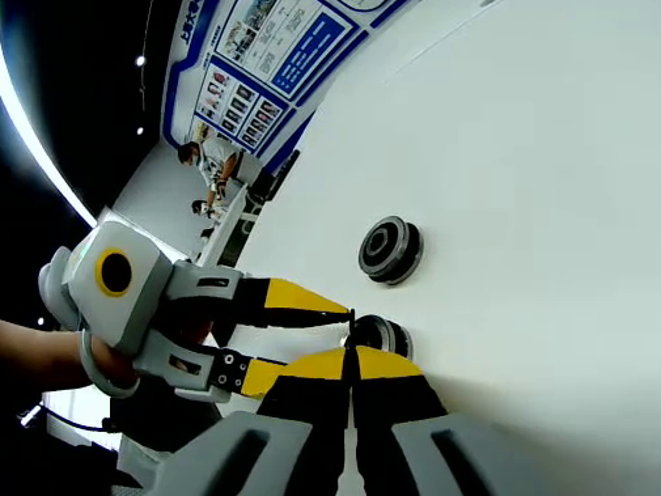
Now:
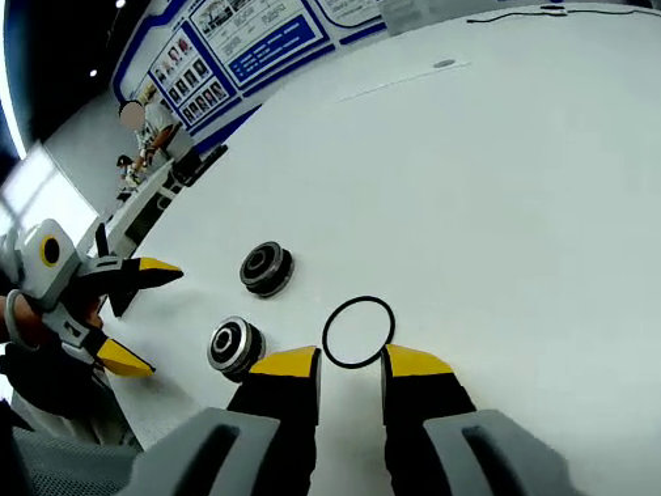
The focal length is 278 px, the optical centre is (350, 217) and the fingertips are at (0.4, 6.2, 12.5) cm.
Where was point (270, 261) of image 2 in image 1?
[394, 239]
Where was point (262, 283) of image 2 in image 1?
[390, 268]
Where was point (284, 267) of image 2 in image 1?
[413, 243]
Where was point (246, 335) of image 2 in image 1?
[388, 335]
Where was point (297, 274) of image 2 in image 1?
[429, 248]
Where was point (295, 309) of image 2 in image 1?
[435, 290]
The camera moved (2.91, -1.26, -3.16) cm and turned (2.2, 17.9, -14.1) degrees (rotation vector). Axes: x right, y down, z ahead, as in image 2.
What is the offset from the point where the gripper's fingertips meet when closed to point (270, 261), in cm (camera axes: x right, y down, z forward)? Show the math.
Match in image 1: (394, 239)
Lens distortion: too large to triangulate
Depth by eye ≈ 19.6 cm
Right of the camera ≈ -5.9 cm
Down from the camera ≈ 3.2 cm
From the fingertips = (right, down, depth) - fingertips = (-5.9, 3.2, 19.6) - (0.4, 6.2, 12.5) = (-6.3, -3.0, 7.1) cm
Is that point where the fingertips would close? no
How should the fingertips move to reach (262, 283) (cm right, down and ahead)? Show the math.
Match in image 1: (390, 268)
Lens distortion: too large to triangulate
Depth by eye ≈ 18.9 cm
Right of the camera ≈ -6.4 cm
Down from the camera ≈ 4.8 cm
From the fingertips = (right, down, depth) - fingertips = (-6.4, 4.8, 18.9) - (0.4, 6.2, 12.5) = (-6.8, -1.4, 6.4) cm
Is that point where the fingertips would close? no
